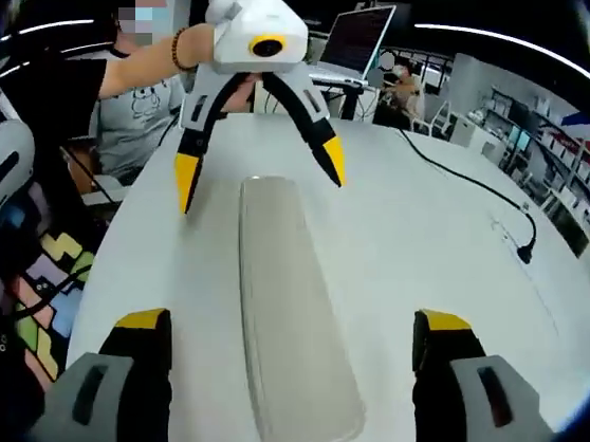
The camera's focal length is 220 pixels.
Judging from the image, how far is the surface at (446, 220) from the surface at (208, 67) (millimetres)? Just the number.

352

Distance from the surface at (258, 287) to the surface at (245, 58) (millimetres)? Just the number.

171

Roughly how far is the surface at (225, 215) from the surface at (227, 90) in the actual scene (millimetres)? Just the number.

125

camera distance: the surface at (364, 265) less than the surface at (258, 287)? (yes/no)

no

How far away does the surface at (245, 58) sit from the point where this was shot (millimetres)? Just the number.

135

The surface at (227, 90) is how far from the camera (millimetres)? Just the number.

167

